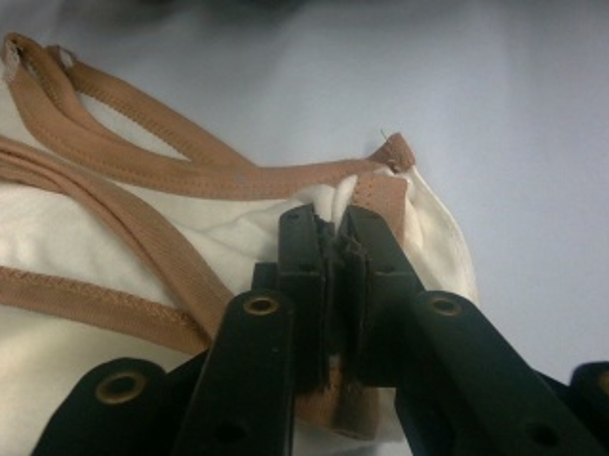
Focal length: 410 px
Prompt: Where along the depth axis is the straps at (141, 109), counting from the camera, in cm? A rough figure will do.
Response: 13 cm

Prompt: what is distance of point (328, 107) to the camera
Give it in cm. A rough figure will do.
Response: 14 cm

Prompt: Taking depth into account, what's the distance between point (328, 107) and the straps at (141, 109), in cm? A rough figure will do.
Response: 6 cm

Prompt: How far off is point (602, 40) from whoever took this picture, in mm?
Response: 149 mm

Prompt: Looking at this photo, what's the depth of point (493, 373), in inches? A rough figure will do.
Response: 2 in

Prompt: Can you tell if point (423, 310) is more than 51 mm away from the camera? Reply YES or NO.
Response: YES

